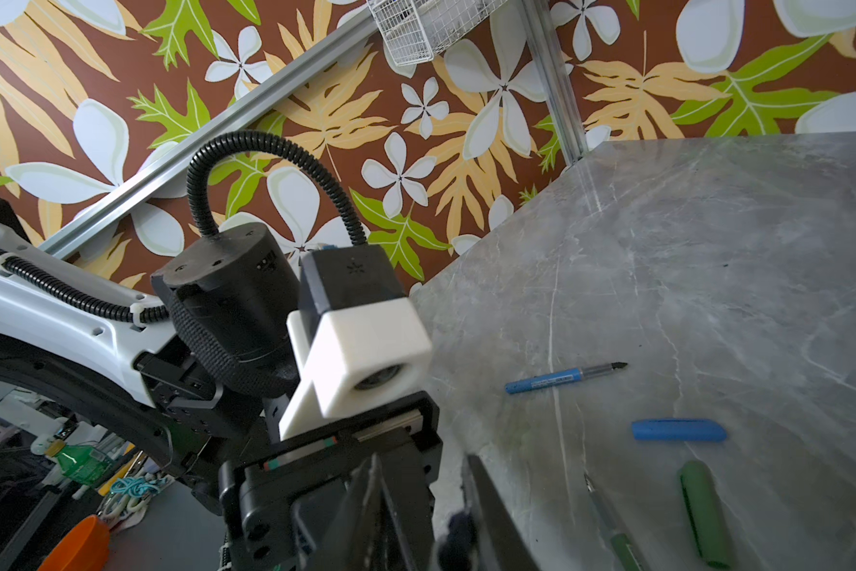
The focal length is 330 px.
To come at the green cap seen at x=702, y=501 from its side facing away from the gripper, should you approach it from its right or left, in the camera's view?

right

If the image is read out row by row starting from the top, is the blue pen seen at x=579, y=373 reached before the green cap seen at x=702, y=501?

yes

Moving the green cap seen at x=702, y=501 and the blue pen seen at x=579, y=373 only sideways so that one eclipses the other as seen from the camera, which gets eclipsed, the blue pen seen at x=579, y=373 or the green cap seen at x=702, y=501?

the blue pen

Someone ordered these by distance from the lens, farthest first: the green cap seen at x=702, y=501, then the blue pen seen at x=579, y=373. Is that correct or wrong?

wrong

